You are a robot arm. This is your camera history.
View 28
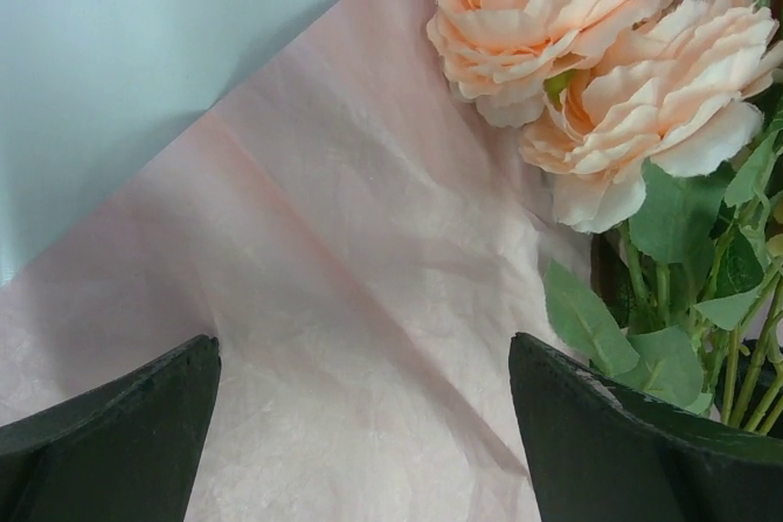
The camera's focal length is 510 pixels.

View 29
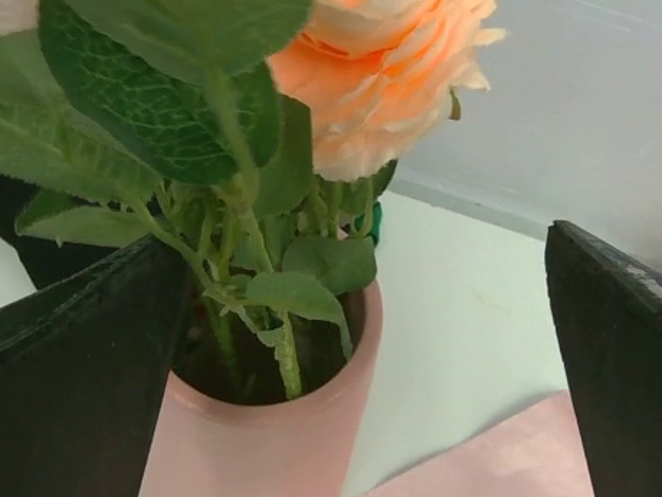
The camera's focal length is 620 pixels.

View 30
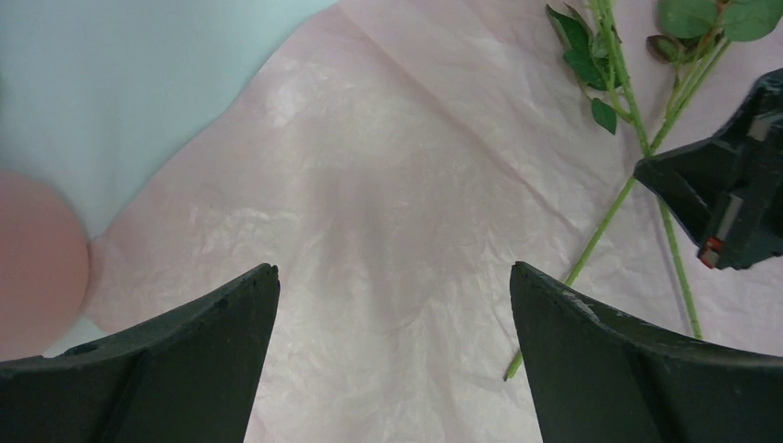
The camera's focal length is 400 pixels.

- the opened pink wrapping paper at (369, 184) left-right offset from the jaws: Left by 1.6 cm
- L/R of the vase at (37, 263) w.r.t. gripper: Left
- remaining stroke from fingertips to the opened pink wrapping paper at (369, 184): 11.2 cm
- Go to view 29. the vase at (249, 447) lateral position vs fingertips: Left by 3.9 cm
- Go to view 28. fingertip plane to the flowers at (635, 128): 3.5 cm
